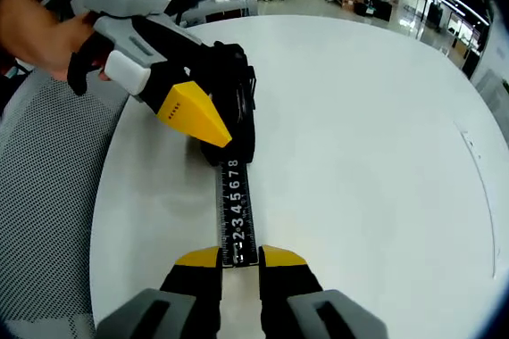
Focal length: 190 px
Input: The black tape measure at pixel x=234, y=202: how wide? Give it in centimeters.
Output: Best guess: 2 cm.
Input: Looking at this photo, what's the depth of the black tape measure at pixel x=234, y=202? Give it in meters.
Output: Approximately 0.13 m.
